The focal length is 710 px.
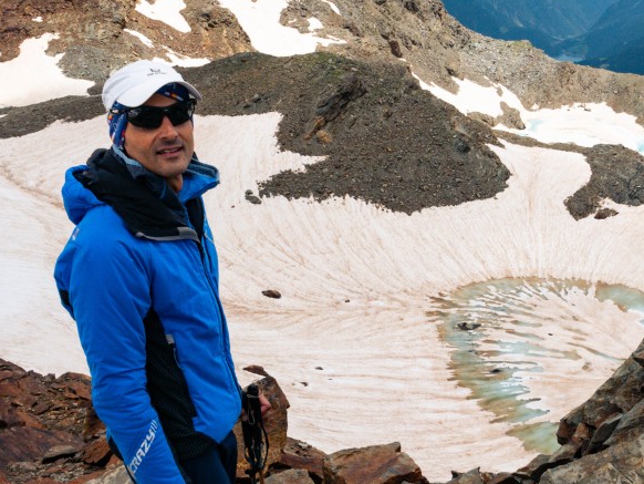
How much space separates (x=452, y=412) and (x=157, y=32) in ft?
213

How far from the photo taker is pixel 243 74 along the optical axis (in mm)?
47667

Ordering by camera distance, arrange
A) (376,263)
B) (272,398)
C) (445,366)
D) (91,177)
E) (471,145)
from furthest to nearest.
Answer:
(471,145)
(376,263)
(445,366)
(272,398)
(91,177)

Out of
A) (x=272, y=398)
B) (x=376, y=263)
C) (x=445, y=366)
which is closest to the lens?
(x=272, y=398)

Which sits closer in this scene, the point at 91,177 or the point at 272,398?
the point at 91,177

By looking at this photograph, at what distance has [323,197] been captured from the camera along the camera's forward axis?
122ft

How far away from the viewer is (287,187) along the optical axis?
37667 mm

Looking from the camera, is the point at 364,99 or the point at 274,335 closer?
the point at 274,335

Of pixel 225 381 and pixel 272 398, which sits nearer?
pixel 225 381

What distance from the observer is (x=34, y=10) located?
243ft

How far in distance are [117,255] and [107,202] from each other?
1.11 feet

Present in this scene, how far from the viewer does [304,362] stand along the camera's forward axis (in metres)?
24.7

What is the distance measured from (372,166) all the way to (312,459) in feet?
98.8

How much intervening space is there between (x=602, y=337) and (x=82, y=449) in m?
23.3

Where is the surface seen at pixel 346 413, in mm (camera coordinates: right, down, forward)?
(794, 5276, 21579)

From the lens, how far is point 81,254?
12.4 ft

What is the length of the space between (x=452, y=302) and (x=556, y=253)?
7.94 m

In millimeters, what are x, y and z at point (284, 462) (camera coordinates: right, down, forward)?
(-511, 3139, 10036)

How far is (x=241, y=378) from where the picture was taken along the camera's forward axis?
68.7 ft

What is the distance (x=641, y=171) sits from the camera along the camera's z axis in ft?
134

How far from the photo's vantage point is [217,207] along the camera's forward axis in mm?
35857

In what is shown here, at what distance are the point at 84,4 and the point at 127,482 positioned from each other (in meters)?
74.0

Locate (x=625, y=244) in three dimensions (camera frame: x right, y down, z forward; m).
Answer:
(15.78, 0.12, 35.81)
